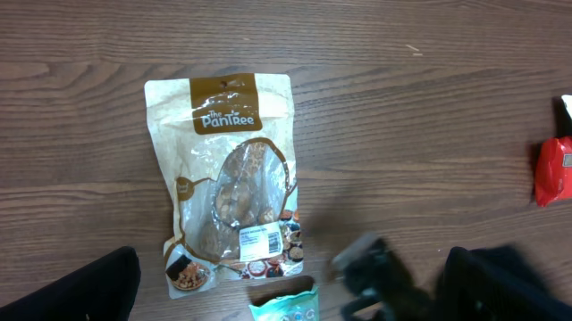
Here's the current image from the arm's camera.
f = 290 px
What's the distance to the printed white label near [261, 237] from the camera position?
Answer:
315 mm.
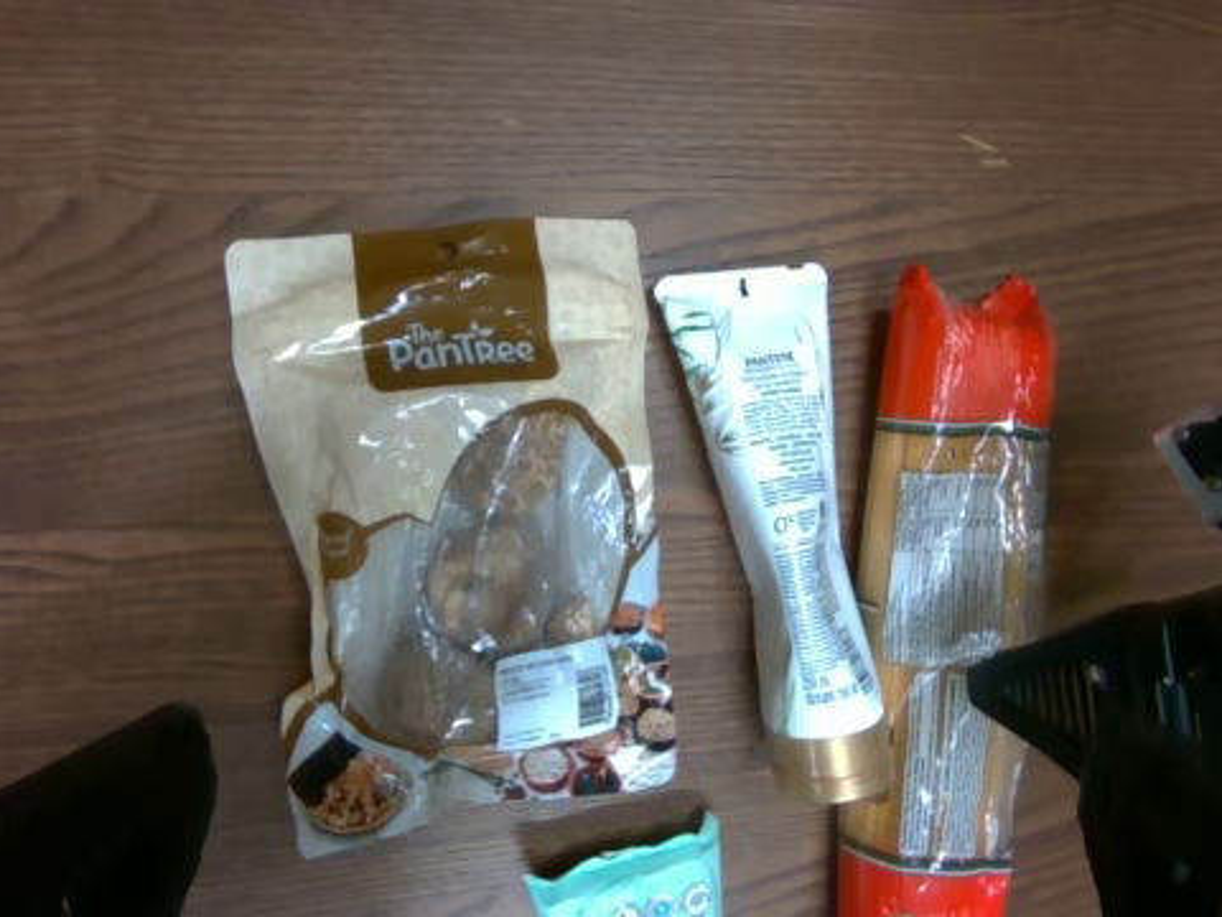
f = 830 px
What's the distance to the gold cap near [831, 773] from the camera position?
Answer:
311 mm.
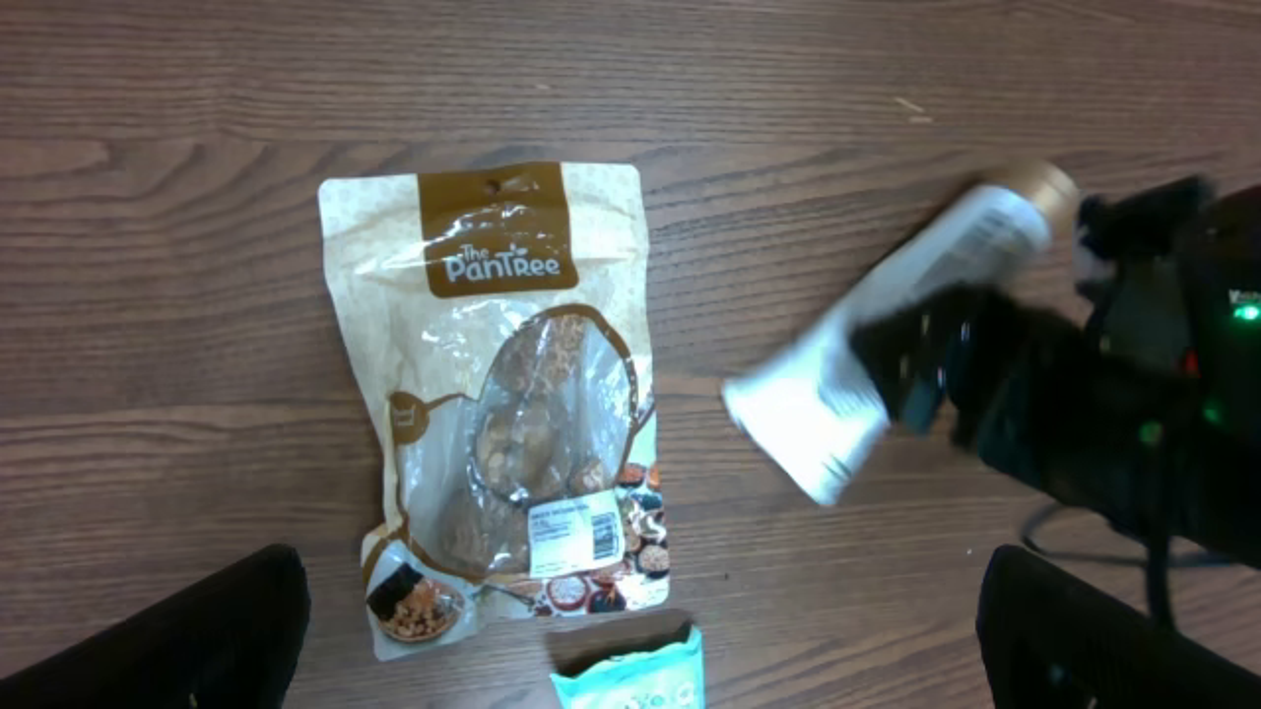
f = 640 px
What's the distance to the printed white label near [576, 524] from the camera position?
Answer:
315 mm.
